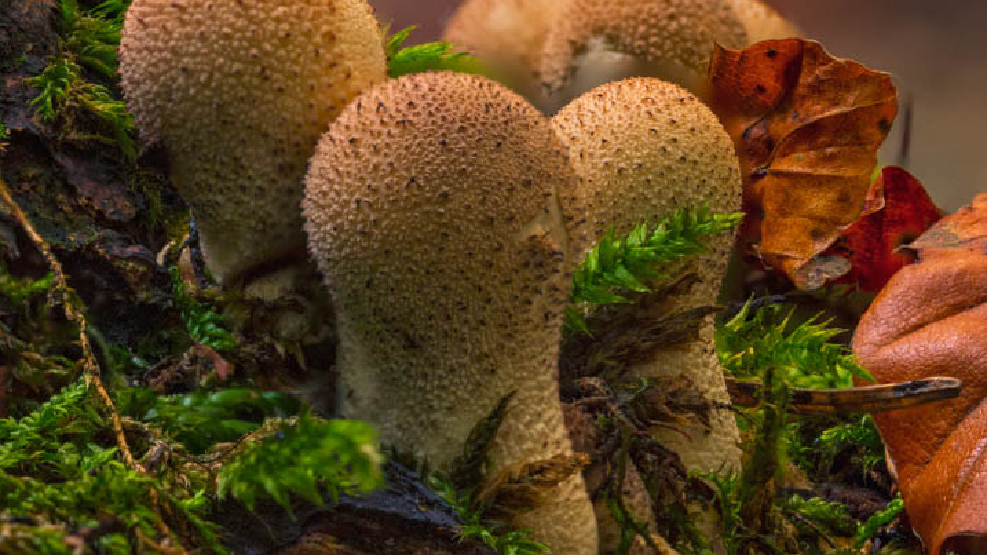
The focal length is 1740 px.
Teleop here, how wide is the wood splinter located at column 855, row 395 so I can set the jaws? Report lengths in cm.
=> 0.3 cm
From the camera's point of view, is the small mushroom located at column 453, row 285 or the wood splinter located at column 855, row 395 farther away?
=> the wood splinter
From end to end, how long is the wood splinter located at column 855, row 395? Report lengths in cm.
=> 2.2 cm
